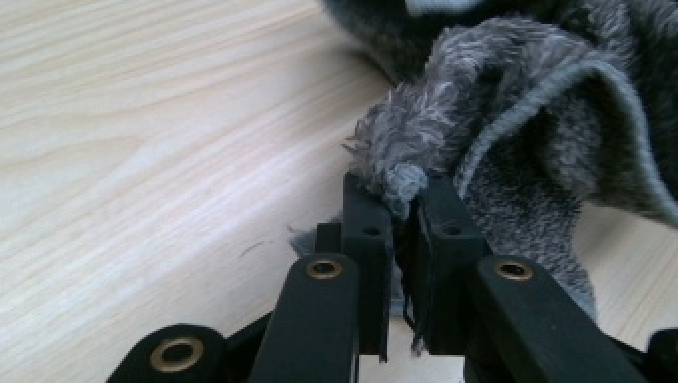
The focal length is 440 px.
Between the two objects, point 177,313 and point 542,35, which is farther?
point 177,313

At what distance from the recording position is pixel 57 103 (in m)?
0.165

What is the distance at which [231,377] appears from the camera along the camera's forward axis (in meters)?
0.063

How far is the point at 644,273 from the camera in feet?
0.548

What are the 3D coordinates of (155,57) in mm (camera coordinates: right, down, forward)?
(-78, -57, 186)

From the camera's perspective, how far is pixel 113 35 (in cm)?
18.8

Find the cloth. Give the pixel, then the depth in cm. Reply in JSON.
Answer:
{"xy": [572, 111], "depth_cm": 9.9}

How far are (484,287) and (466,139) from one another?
0.047 m

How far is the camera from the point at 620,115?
0.303 ft

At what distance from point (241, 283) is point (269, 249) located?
15mm

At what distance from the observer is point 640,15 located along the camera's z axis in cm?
10.5

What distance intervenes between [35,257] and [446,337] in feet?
0.409

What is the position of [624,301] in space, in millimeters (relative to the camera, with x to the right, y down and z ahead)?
(107, 41, 159)

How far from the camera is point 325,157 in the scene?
0.565 ft

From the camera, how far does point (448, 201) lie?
8.8cm

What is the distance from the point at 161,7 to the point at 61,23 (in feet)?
0.136

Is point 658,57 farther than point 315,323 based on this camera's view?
Yes

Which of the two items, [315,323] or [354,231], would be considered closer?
[315,323]
